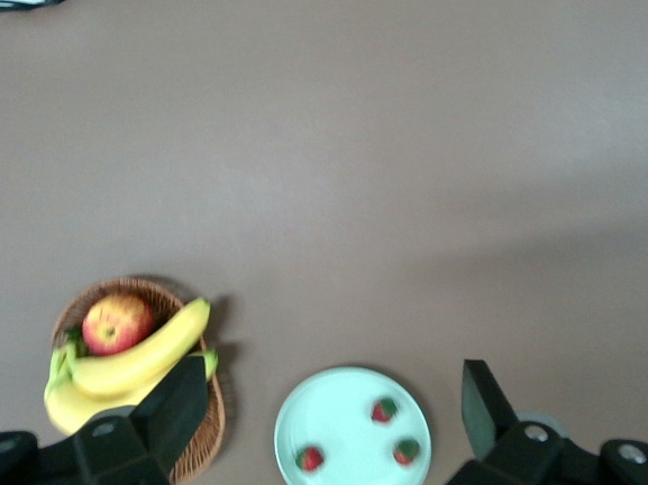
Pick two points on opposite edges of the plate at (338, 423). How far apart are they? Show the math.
Actual size ≈ 19.4 cm
Edges: (275, 426), (427, 426)
Apparent size = 427 - 275 = 152 px
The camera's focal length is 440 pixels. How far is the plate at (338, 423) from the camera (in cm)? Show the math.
Depth = focal length × actual size / apparent size = 440 × 19.4 / 152 = 56.2 cm
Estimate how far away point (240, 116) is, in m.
0.555
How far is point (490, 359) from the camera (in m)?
0.559
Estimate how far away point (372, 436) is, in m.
0.569
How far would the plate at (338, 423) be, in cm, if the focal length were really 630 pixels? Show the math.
Depth = focal length × actual size / apparent size = 630 × 19.4 / 152 = 80.4 cm
